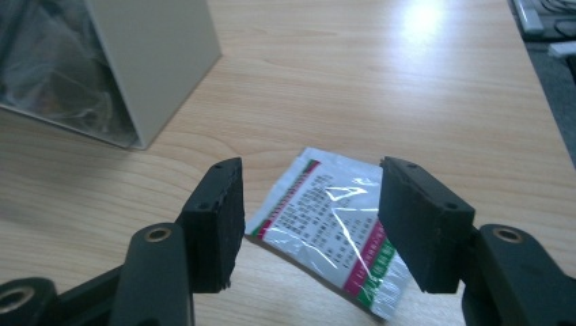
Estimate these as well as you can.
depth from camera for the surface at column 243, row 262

14.9cm, roughly.

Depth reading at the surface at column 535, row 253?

Maybe 5.6cm.

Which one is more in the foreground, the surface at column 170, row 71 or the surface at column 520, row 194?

The surface at column 520, row 194, I think.

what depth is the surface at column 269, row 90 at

Roughly 23.5cm from the viewpoint.

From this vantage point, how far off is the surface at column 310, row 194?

It's roughly 15.8cm from the lens.

